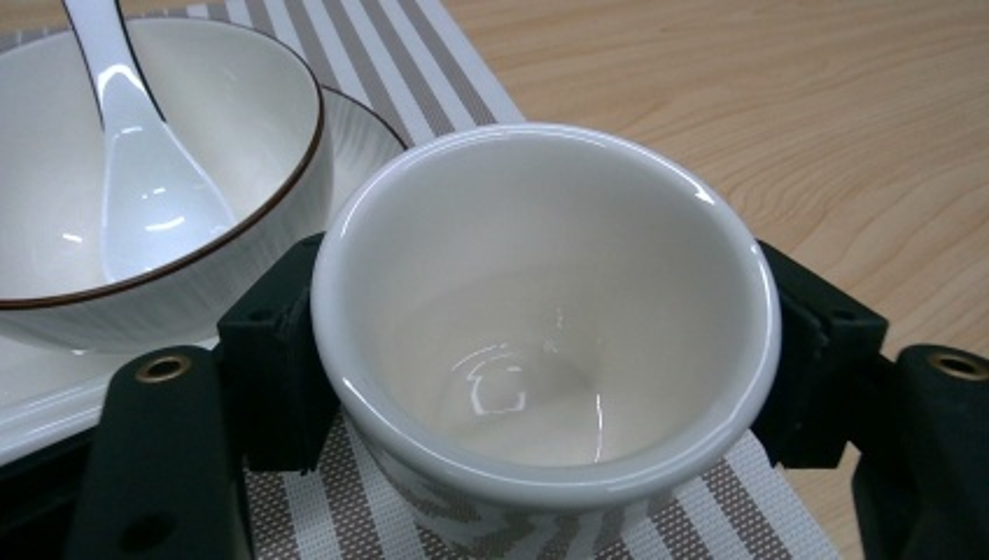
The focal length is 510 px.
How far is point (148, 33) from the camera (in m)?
0.171
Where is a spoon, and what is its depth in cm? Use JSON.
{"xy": [166, 211], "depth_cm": 16.7}
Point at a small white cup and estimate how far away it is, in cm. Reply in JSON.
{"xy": [546, 309], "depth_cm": 12.4}
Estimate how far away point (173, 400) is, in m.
0.065
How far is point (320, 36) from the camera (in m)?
0.300
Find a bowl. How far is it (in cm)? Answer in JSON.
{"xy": [234, 87], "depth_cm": 17.8}
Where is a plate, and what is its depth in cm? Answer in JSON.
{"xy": [45, 402], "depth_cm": 13.2}
